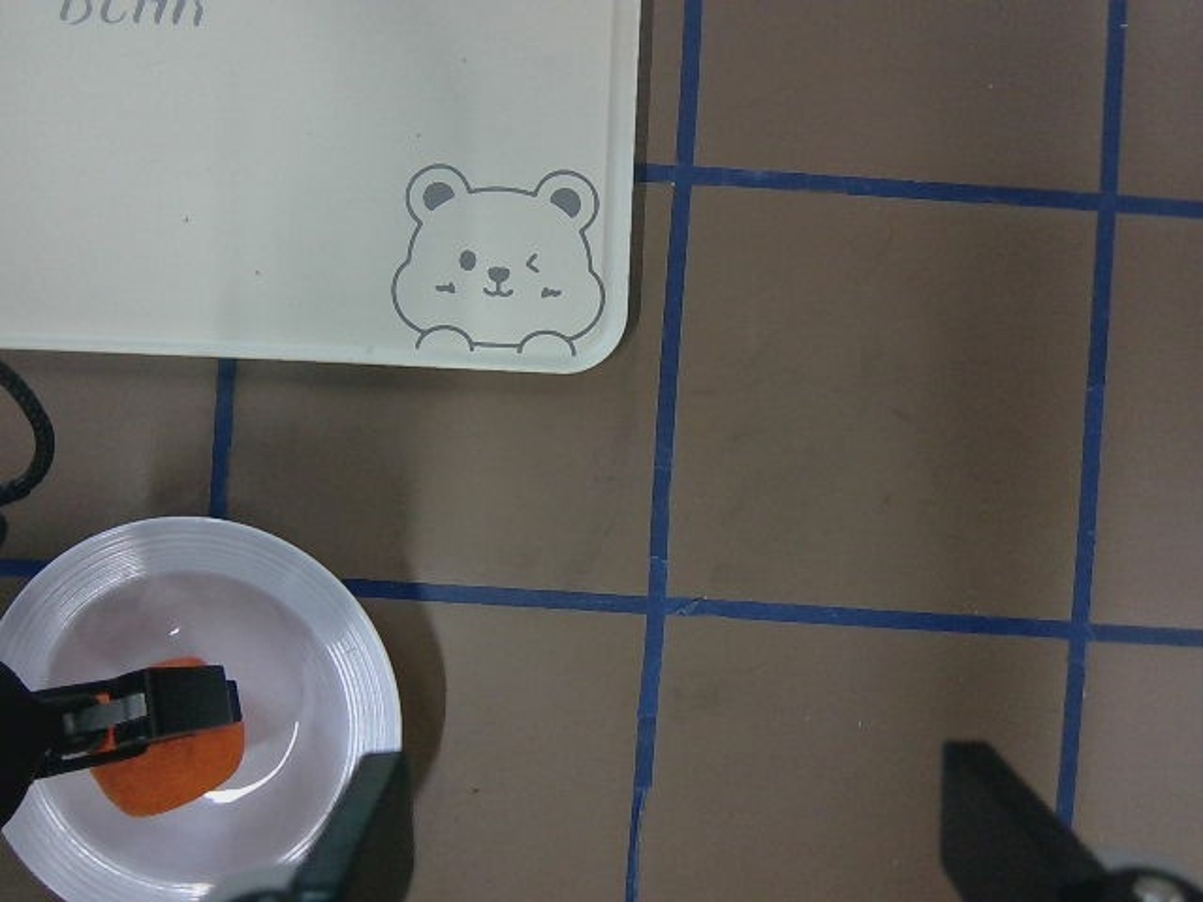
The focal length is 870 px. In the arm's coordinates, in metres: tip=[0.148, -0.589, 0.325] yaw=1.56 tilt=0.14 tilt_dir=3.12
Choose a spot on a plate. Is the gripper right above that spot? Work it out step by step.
Plate: at (177, 587)
Spot straight below the gripper: (629, 580)
Offset right in the picture ≈ -0.240 m
Offset up in the picture ≈ 0.003 m
Picture right, in the arm's axes = (cos(yaw), sin(yaw)) = (cos(1.56), sin(1.56)) = (0.011, 1.000)
Picture up, in the arm's axes = (-sin(yaw), cos(yaw)) = (-1.000, 0.011)
Move = offset right × picture right + offset up × picture up = -0.240 × (0.011, 1.000) + 0.003 × (-1.000, 0.011) = (-0.006, -0.240) m
Goal = tip + move = (0.148, -0.589) + (-0.006, -0.240) = (0.142, -0.829) m
Distance to move = √((-0.006)² + (-0.240)²) = 0.240 m
Lined up (within 0.02 m)? 0.240 ≥ 0.02, so no
